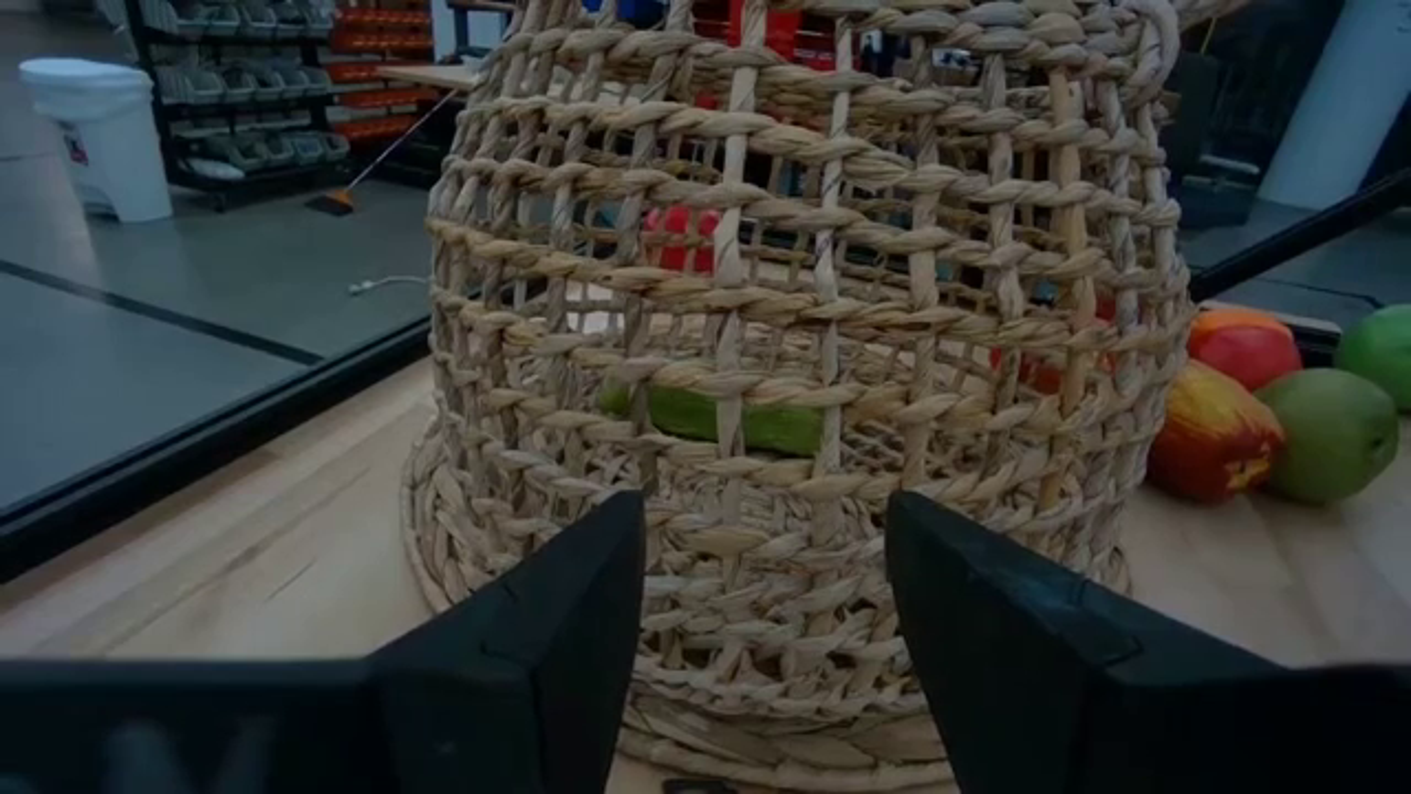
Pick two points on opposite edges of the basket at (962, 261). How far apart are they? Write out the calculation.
True size: about 25.3 cm
Edge pixels: (437, 395), (1165, 395)
Size in the image = 1165 - 437 = 728 px
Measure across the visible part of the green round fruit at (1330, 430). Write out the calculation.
True size: about 8.0 cm
Edge pixels: (1323, 368), (1339, 499)
Size in the image = sqrt((1339 - 1323)^2 + (499 - 368)^2) = 132 px
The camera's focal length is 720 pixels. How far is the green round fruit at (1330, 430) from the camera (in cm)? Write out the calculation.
Depth = focal length * true size / size in the image = 720 * 8.0 / 132 = 43.6 cm
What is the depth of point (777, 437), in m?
0.21
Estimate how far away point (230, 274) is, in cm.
284.5
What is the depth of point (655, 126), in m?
0.20
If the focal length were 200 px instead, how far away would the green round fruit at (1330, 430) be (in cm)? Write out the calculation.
Depth = focal length * true size / size in the image = 200 * 8.0 / 132 = 12.1 cm
